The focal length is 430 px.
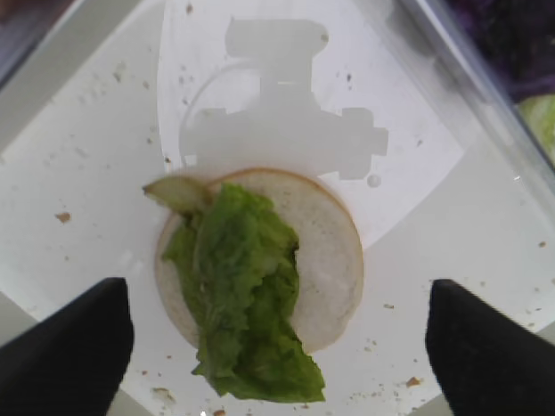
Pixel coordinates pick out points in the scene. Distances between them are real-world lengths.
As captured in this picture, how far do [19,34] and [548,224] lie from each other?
0.232 meters

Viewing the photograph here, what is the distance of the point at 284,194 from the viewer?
186mm

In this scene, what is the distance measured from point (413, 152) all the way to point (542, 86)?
0.175ft

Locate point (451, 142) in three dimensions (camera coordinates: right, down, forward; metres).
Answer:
(0.075, -0.029, 0.188)

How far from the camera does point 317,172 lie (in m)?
0.193

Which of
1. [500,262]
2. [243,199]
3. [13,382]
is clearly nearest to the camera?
[13,382]

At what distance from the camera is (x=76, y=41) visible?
167 mm

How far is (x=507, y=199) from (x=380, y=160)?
0.201ft

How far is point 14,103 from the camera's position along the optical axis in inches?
6.77

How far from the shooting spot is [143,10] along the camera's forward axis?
170mm

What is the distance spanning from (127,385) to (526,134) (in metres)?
0.222

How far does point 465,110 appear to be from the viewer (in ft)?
0.600

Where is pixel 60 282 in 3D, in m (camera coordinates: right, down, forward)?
(-0.106, 0.036, 0.215)

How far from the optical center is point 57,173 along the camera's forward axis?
7.65 inches

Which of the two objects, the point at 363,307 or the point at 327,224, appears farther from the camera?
the point at 363,307

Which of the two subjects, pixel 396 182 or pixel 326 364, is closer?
pixel 396 182

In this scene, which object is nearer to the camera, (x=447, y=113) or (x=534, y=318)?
(x=447, y=113)

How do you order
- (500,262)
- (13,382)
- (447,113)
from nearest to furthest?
(13,382)
(447,113)
(500,262)

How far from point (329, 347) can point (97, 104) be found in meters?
0.161

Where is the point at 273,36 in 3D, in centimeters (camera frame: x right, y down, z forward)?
(-0.2, -6.9, 17.3)

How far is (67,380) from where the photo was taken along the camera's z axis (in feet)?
0.293

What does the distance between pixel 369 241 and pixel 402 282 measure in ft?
0.092

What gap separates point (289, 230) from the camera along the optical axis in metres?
0.189
